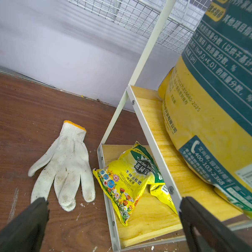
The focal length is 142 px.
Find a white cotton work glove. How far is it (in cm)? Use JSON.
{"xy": [65, 166], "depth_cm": 30.9}
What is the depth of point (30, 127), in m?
0.36
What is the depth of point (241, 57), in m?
0.11
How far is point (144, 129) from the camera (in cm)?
19.2
